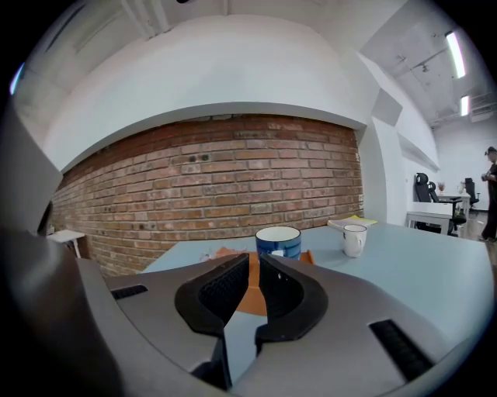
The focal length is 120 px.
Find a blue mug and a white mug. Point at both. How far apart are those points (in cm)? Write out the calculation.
Blue mug: at (278, 236), depth ~ 19.5 cm
White mug: at (354, 235), depth ~ 28.4 cm
Difference in the image plane ~ 26.9 cm
Depth difference = 28.4 - 19.5 = 8.9 cm
Distance = sqrt(difference in the image plane**2 + depth difference**2) = sqrt(26.9**2 + 8.9**2) = 28.3 cm
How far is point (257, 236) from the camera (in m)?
0.20
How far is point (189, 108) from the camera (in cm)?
44.4
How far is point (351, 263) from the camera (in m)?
0.27
